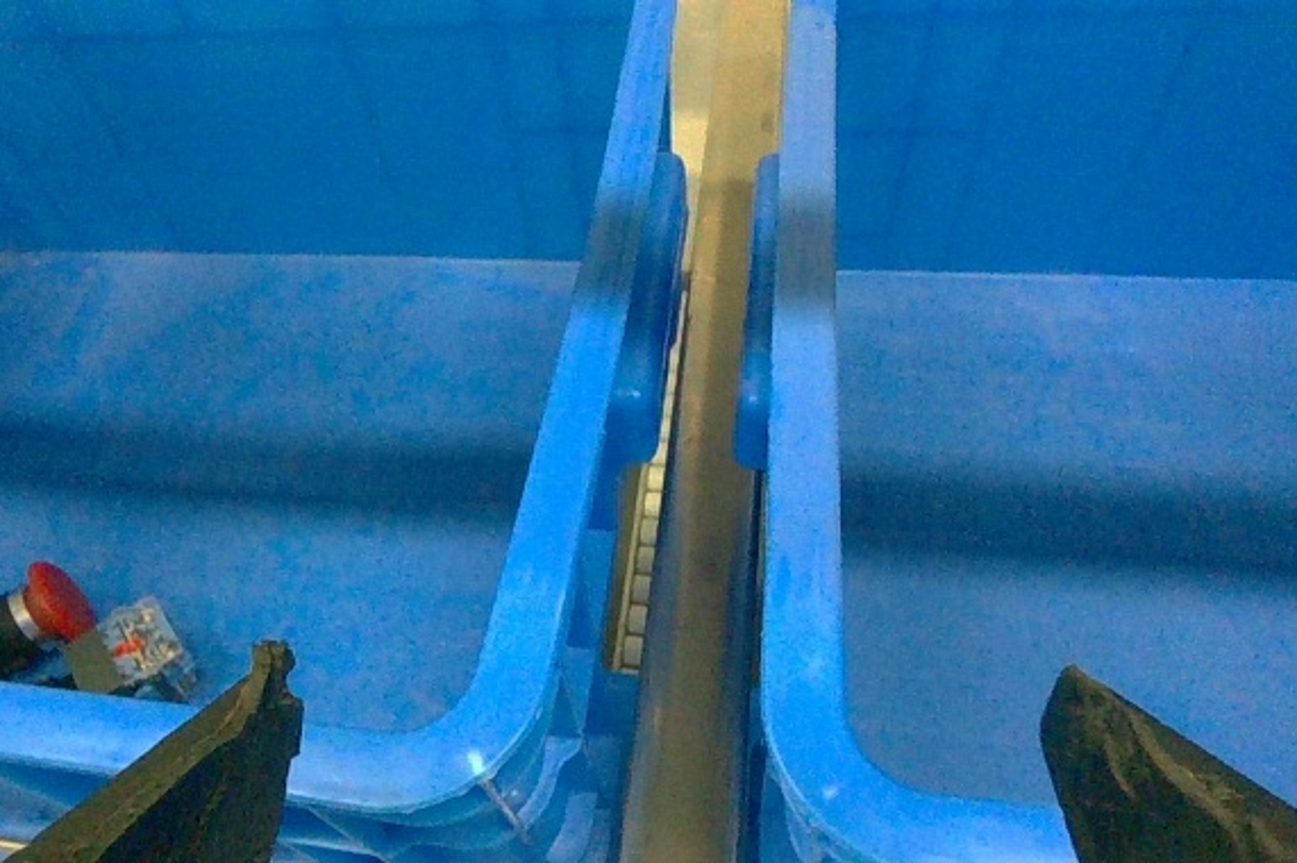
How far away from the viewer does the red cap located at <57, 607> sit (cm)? 35.0cm
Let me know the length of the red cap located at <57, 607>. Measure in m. 0.032m
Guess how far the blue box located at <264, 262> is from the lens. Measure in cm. 48.6cm
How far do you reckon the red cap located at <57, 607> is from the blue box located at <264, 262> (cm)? 21.9cm
